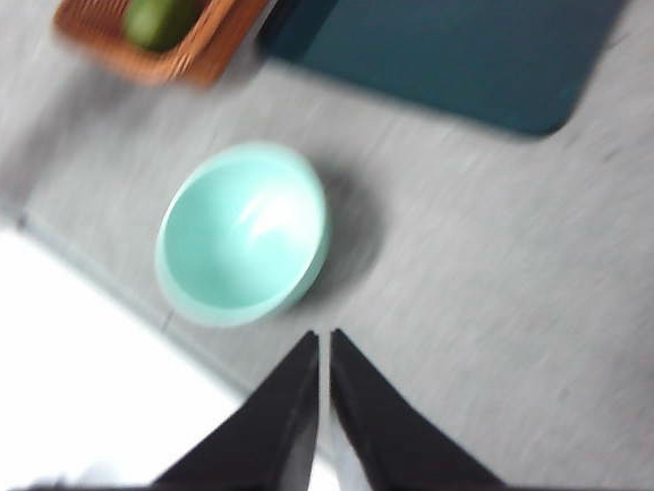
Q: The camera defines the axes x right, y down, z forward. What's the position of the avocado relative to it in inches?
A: (-5.4, -7.5, 17.9)
